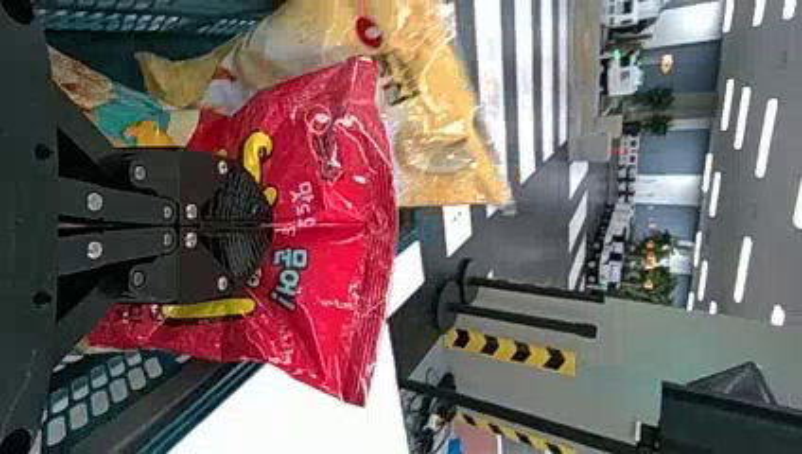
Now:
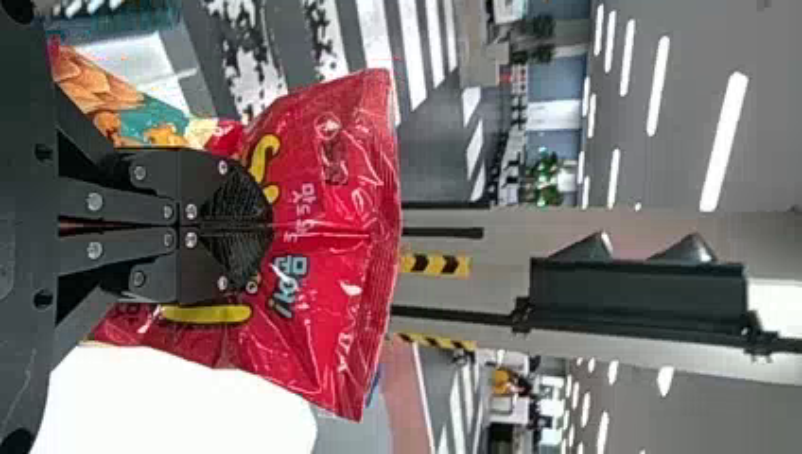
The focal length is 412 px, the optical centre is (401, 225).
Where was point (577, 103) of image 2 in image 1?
[696, 178]
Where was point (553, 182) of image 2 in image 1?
[664, 263]
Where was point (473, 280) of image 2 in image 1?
[580, 382]
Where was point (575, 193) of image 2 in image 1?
[690, 277]
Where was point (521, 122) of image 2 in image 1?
[628, 194]
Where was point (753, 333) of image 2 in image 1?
out of view
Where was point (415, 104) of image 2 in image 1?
[523, 178]
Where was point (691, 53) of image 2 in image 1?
out of view
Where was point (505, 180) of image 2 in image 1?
[608, 256]
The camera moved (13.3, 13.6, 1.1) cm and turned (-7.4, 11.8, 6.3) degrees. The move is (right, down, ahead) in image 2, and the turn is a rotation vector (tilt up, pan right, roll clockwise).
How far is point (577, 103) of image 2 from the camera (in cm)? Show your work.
Same point in image 1: (696, 178)
Lens distortion: small
Without the rotation = (696, 178) rotated by (7.4, -11.8, -6.3) degrees = (580, 106)
Shift in x = 580 - 577 = 3 px, too small to triangulate
Depth by eye ≈ 1307.2 cm
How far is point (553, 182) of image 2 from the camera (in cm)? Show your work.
Same point in image 1: (664, 263)
Lens distortion: small
Without the rotation = (664, 263) rotated by (7.4, -11.8, -6.3) degrees = (557, 187)
Shift in y = 187 - 182 = 5 px, too small to triangulate
Depth by eye ≈ 1048.0 cm
